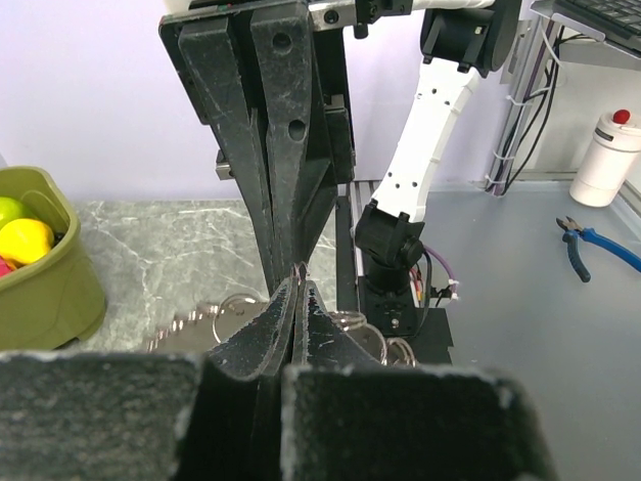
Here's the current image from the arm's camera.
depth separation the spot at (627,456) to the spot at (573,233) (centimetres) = 25.2
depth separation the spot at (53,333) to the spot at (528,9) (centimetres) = 10.3
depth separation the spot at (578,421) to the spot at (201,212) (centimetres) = 32.2
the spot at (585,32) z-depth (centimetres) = 49.7
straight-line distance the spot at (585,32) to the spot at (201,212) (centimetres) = 66.7
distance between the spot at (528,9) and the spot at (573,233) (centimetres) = 37.1
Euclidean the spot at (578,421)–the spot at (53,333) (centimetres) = 65.8
